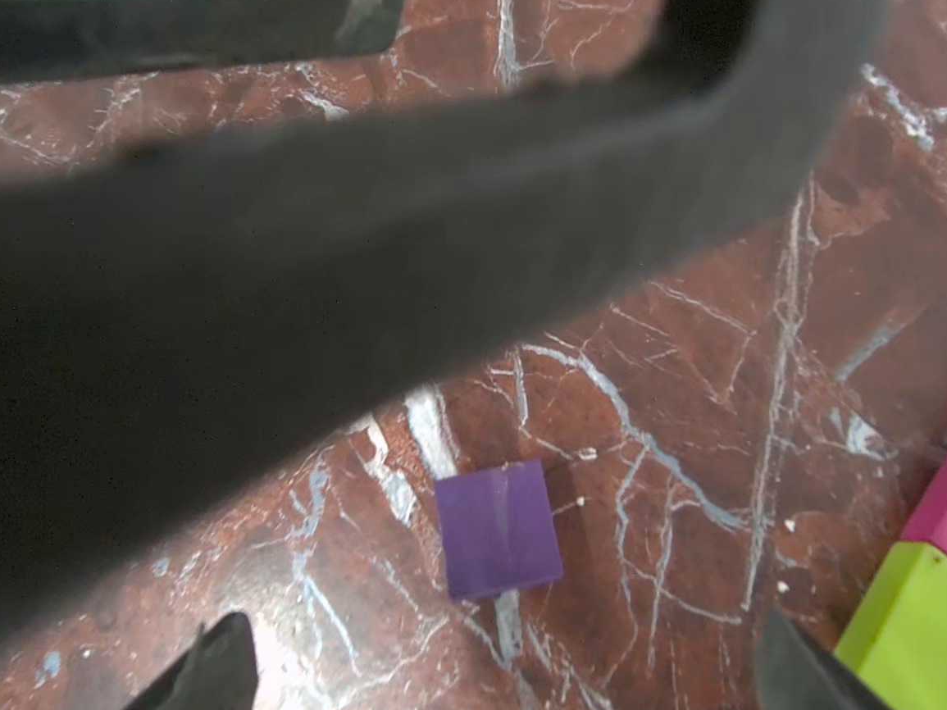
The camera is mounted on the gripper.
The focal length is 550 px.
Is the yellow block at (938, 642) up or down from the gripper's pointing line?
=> down
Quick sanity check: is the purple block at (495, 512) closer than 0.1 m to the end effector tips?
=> Yep.
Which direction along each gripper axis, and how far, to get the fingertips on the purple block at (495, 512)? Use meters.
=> 0.003 left, 0.021 down, 0.048 forward
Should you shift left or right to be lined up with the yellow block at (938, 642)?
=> right
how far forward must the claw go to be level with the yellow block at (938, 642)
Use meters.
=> 0.023
